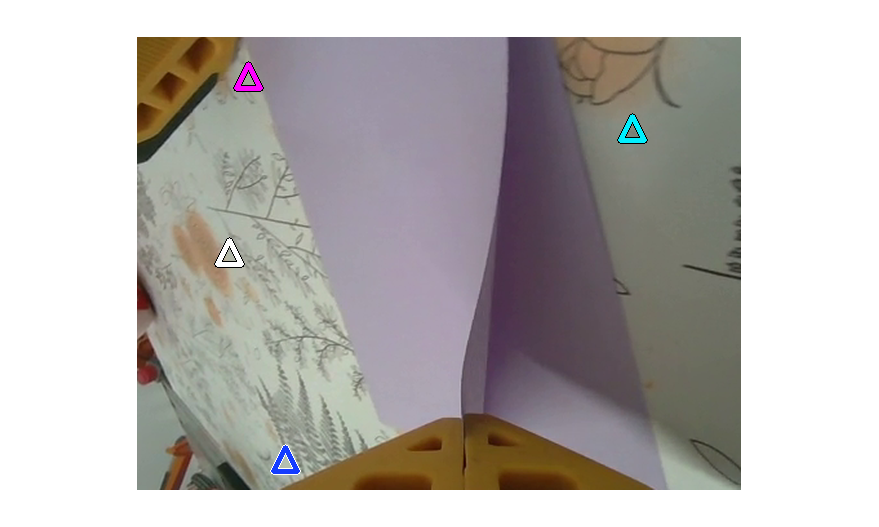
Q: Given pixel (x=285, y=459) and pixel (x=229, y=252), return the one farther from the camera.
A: pixel (x=285, y=459)
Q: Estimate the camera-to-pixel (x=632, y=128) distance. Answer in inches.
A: about 2.8 in
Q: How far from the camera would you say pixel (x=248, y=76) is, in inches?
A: about 5.9 in
